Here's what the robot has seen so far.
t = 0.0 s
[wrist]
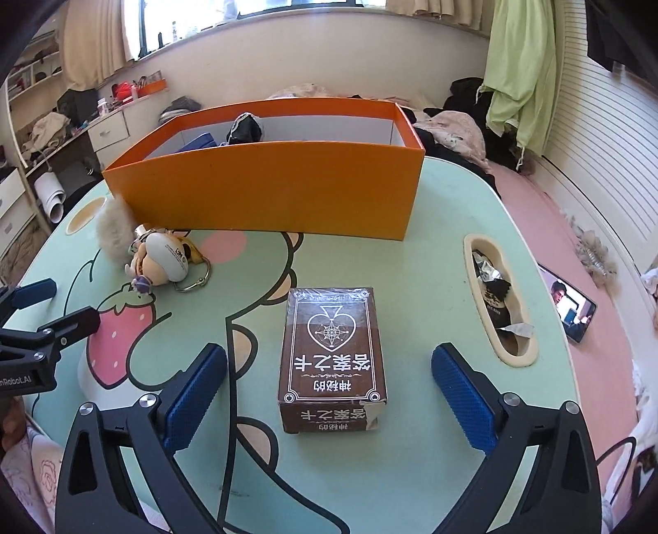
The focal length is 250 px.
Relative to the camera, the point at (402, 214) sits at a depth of 14.6 centimetres.
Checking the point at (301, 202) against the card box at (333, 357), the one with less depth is the card box at (333, 357).
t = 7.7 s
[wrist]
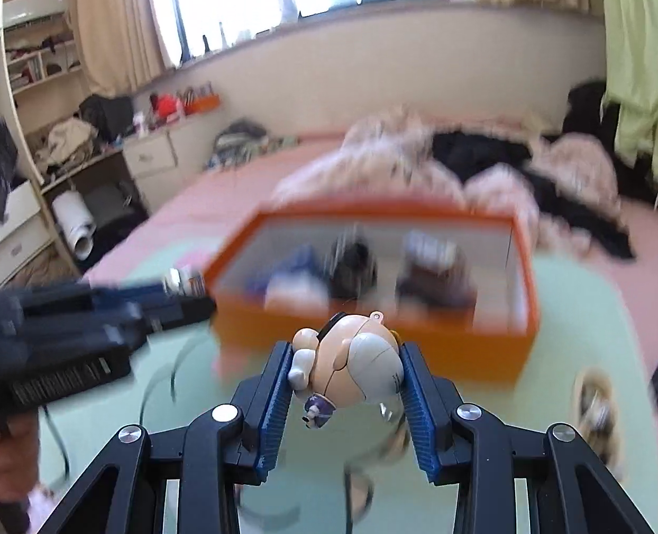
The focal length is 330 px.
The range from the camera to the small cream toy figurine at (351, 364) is 9.9 centimetres.
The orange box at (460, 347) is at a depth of 17.4 centimetres.
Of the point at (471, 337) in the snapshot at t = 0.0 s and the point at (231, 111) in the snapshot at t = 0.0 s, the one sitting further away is the point at (231, 111) in the snapshot at t = 0.0 s.
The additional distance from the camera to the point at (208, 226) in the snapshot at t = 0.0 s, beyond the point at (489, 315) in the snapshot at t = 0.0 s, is 4.3 centimetres.
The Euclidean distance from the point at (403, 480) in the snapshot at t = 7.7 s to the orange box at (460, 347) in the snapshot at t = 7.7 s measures 8.6 centimetres.
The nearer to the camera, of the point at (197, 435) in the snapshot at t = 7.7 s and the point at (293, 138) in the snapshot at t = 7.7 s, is the point at (197, 435) in the snapshot at t = 7.7 s.
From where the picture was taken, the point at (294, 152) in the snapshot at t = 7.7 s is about 131.8 centimetres away.
